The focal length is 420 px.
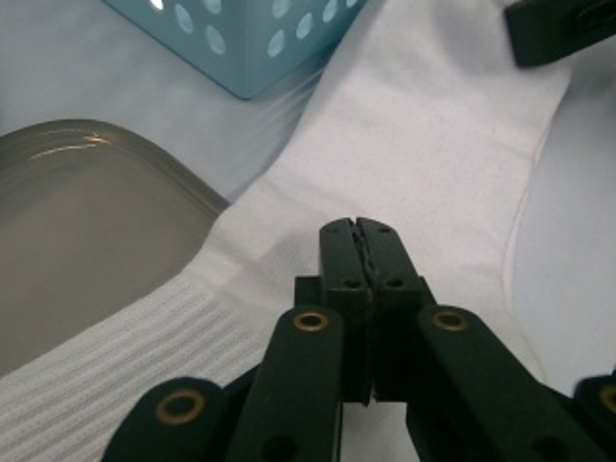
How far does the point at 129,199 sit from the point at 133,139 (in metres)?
0.022

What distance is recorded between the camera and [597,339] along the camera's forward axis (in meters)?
0.128

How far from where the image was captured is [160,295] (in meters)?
0.116

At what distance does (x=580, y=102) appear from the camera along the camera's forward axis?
18.3cm

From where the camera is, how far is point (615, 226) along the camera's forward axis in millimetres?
151

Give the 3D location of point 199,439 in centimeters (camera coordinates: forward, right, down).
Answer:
(4.9, -1.3, 2.5)

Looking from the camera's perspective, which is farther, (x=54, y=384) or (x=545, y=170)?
(x=545, y=170)

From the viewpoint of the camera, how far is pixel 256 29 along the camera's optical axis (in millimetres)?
130

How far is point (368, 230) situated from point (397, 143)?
61 millimetres

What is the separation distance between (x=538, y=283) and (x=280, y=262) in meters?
0.087

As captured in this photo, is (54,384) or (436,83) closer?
(54,384)

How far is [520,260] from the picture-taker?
138 mm

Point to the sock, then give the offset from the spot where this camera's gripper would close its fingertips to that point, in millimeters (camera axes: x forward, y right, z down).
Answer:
(439, 145), offset (33, 36, -38)

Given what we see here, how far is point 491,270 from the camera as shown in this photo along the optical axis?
12.9cm

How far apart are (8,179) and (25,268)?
3.1 cm

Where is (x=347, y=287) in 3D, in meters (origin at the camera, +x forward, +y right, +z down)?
(0.075, 0.007, 0.010)

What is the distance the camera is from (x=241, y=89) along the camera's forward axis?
0.495 ft
